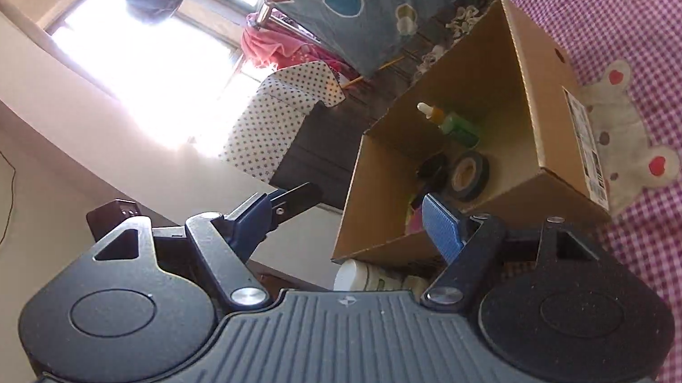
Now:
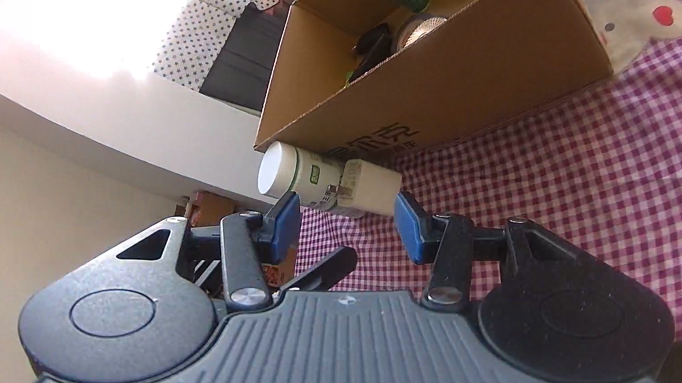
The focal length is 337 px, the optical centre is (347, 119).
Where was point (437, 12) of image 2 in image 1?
[484, 151]
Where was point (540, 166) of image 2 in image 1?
hidden
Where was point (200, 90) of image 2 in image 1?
[270, 182]
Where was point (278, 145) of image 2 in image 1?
[353, 262]
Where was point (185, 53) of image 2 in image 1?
[257, 146]
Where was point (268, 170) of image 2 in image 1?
[344, 279]
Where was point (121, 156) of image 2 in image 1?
hidden
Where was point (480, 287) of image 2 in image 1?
hidden
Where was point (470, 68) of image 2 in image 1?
hidden
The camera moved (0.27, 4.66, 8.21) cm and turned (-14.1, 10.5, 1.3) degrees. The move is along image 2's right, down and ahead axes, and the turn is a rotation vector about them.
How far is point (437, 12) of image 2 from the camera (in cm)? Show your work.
Match in image 1: (484, 151)
Lens distortion: too large to triangulate
Depth ≈ 33.0 cm
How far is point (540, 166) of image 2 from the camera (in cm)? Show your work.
Match in image 1: hidden, so can't triangulate
Depth ≈ 18.5 cm
